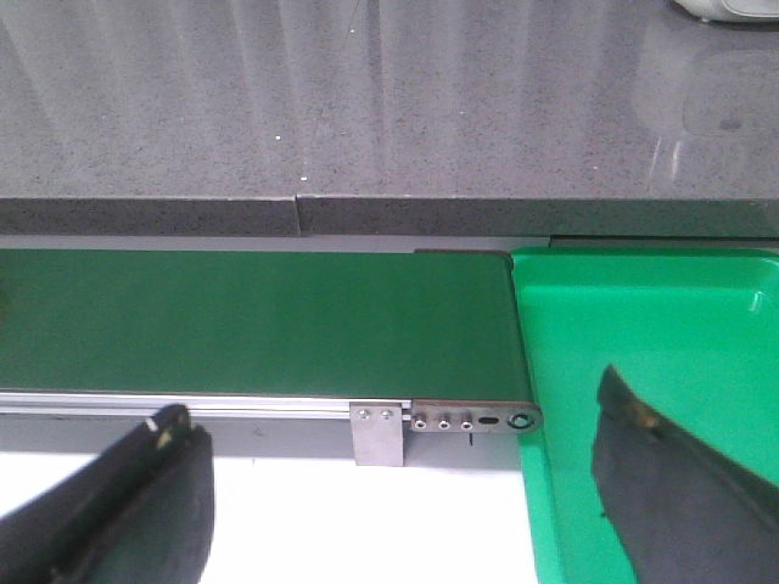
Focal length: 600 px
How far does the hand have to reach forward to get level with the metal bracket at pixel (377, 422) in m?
0.231

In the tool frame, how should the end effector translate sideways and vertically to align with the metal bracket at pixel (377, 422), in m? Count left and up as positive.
0.010, -0.152

